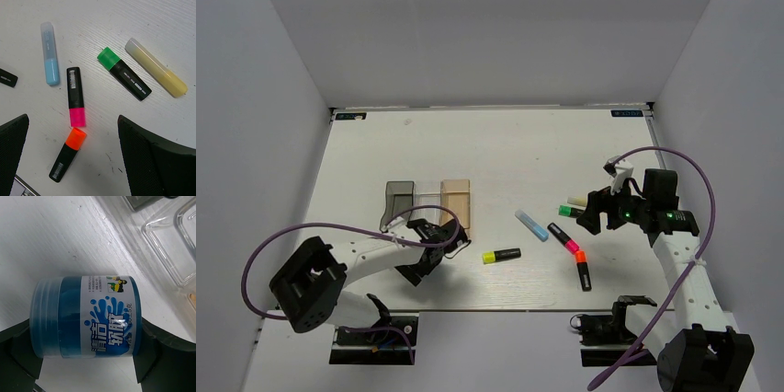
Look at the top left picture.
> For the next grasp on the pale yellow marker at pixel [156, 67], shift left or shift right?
right
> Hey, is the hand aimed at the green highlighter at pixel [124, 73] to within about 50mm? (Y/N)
N
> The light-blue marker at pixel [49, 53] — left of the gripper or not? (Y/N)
Y
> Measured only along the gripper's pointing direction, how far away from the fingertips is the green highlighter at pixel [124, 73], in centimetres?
Something like 11.7cm.
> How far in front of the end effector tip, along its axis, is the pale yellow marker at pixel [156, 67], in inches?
Around 4.6in forward.
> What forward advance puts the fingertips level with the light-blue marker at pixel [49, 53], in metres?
Still 0.170m.
